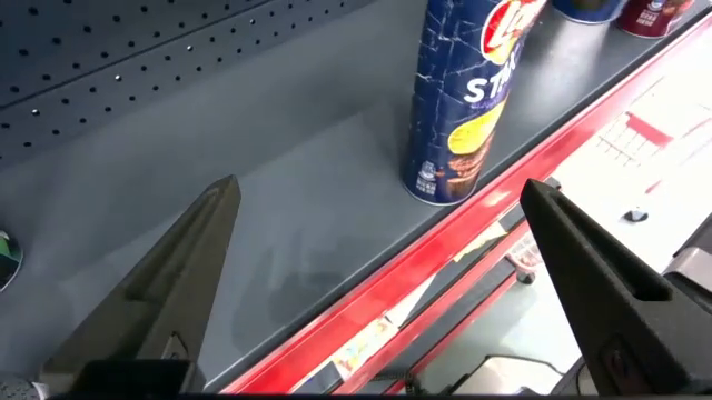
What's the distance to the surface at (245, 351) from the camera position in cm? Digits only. 24.3
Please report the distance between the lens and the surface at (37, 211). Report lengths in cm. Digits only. 30.5
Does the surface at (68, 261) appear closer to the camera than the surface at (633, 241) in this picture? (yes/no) yes
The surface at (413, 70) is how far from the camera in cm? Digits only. 40.1
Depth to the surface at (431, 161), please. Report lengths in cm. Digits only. 27.0
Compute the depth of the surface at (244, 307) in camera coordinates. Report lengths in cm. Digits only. 25.9
